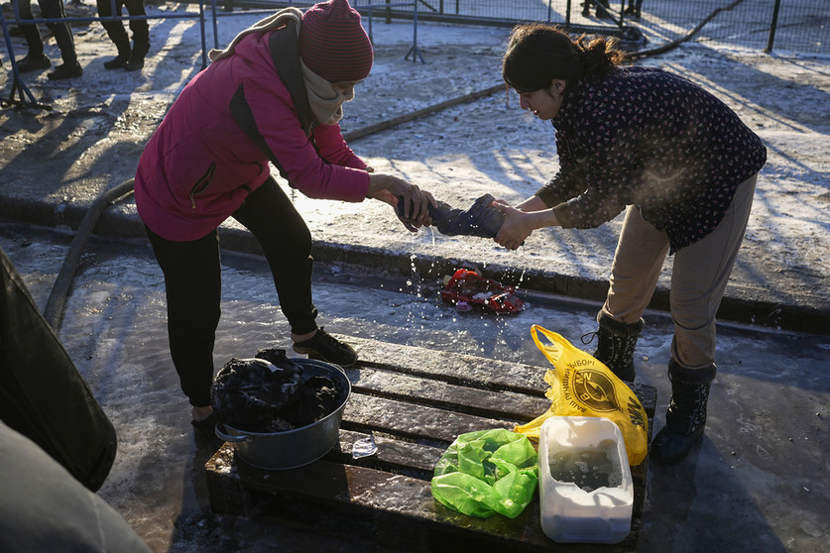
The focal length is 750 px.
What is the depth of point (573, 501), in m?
2.328
